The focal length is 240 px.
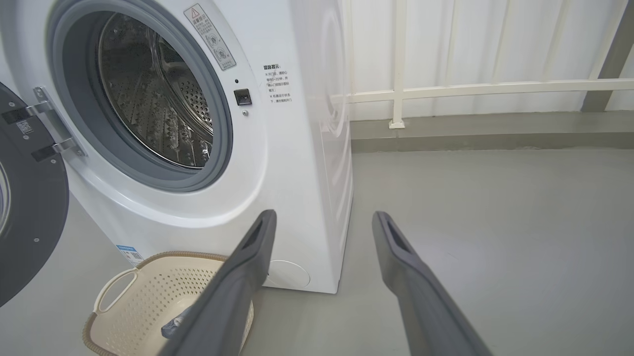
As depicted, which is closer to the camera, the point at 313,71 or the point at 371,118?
the point at 313,71

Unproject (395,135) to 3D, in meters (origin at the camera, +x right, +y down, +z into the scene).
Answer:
(0.336, -0.171, 1.035)

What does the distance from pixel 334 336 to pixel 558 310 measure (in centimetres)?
43.0

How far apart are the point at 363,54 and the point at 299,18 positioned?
0.827 meters

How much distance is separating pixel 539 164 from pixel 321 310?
3.003ft

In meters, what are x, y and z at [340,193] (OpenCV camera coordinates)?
(0.054, 0.038, 0.540)

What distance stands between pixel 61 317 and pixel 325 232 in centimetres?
73.6

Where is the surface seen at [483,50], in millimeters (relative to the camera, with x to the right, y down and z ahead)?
(639, -481, 912)

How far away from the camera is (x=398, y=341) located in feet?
1.452

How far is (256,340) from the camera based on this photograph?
1.587 feet

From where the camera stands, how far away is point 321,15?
1.172 feet

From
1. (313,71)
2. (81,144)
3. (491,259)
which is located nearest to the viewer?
(313,71)

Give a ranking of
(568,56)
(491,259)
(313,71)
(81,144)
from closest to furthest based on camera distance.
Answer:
(313,71)
(81,144)
(491,259)
(568,56)

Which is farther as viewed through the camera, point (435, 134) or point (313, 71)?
point (435, 134)

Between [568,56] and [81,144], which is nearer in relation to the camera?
[81,144]

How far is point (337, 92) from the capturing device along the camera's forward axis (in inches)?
19.19

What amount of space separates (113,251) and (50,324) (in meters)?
0.239

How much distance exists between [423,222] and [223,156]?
0.568 m

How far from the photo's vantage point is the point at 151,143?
52.0cm

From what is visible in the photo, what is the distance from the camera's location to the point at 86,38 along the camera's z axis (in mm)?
369

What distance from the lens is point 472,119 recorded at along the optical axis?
1104mm

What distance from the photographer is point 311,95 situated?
12.46 inches

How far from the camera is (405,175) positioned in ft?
2.988
